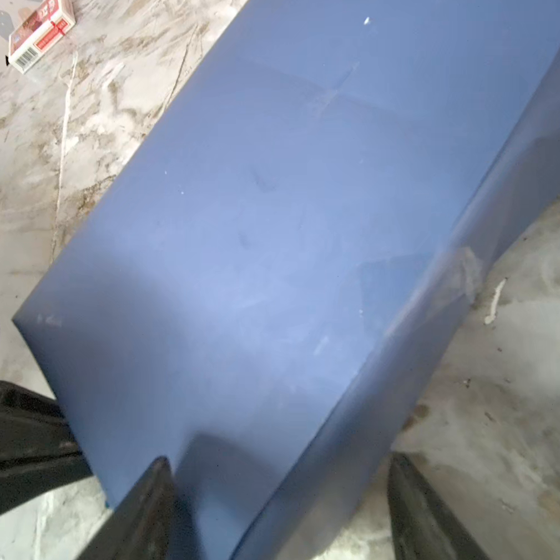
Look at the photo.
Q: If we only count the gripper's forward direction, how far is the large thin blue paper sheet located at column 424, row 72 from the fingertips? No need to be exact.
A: Projected onto the approach axis, the distance from the fingertips to the large thin blue paper sheet located at column 424, row 72 comes to 6cm.
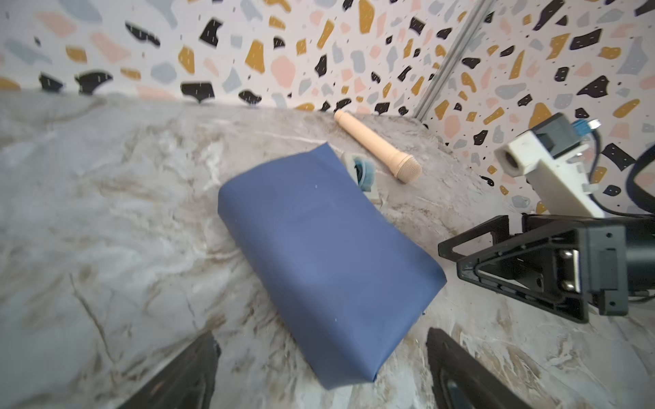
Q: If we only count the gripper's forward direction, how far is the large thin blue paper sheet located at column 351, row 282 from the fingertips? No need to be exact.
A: Projected onto the approach axis, the distance from the fingertips to the large thin blue paper sheet located at column 351, row 282 comes to 9cm.
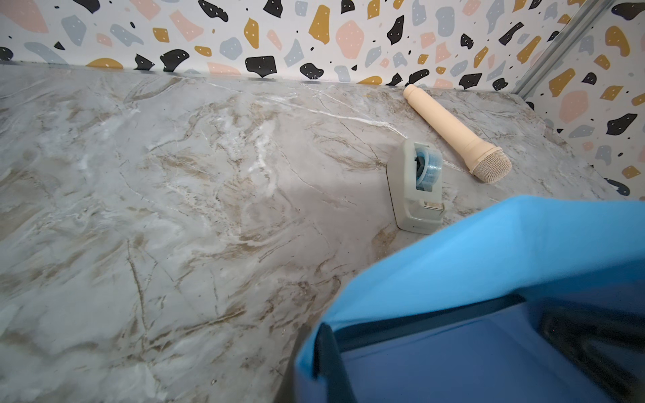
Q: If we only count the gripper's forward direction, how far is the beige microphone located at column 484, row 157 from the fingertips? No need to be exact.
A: Projected onto the approach axis, the distance from the fingertips to the beige microphone located at column 484, row 157 comes to 27cm.
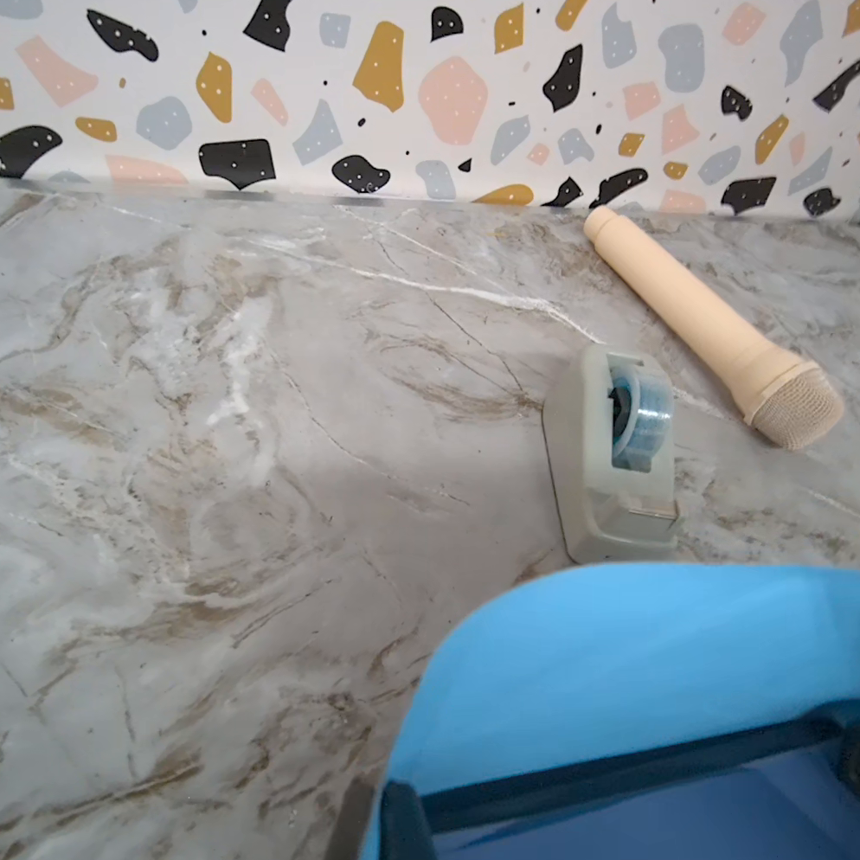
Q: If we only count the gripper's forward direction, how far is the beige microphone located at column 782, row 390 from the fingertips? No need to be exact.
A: Projected onto the approach axis, the distance from the fingertips to the beige microphone located at column 782, row 390 comes to 29cm.
